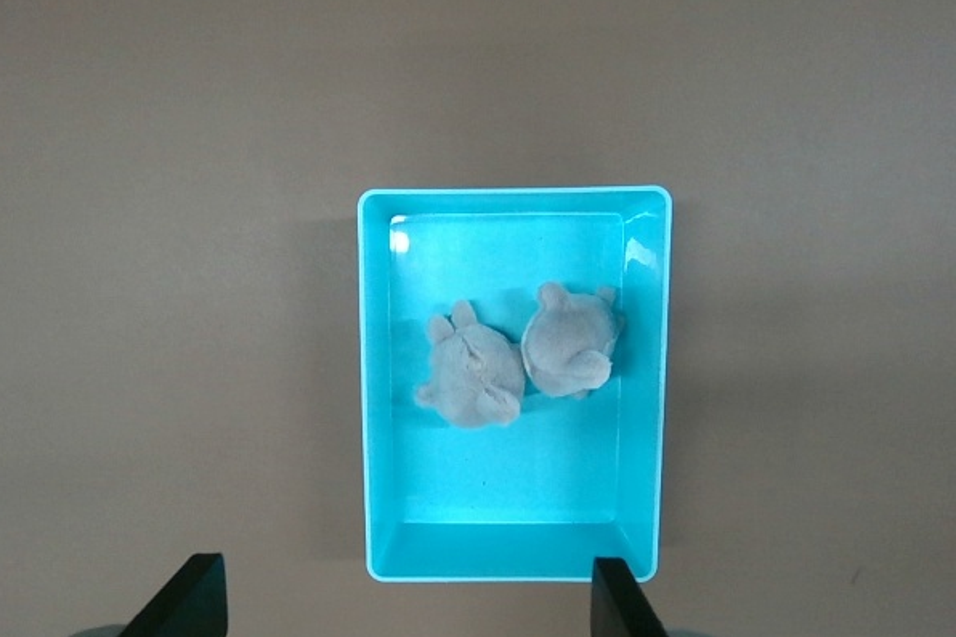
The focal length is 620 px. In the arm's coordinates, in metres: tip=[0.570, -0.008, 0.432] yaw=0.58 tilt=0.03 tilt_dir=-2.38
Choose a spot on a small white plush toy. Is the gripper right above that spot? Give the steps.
Small white plush toy: pixel (477, 387)
Going straight down, the gripper lands at: (447, 390)
Offset right in the image ≈ 0.025 m
Offset up in the image ≈ 0.004 m
Image right, in the arm's axes = (cos(yaw), sin(yaw)) = (cos(0.58), sin(0.58)) = (0.836, 0.548)
Image up, in the arm's axes = (-sin(yaw), cos(yaw)) = (-0.548, 0.836)
Move = offset right * image right + offset up * image up = 0.025 * (0.836, 0.548) + 0.004 * (-0.548, 0.836) = (0.019, 0.017) m
Target = tip + move = (0.570, -0.008) + (0.019, 0.017) = (0.589, 0.009) m
Length of the move = sqrt(0.019^2 + 0.017^2) = 0.025 m
Lined up (within 0.02 m)? 0.025 >= 0.02, so no
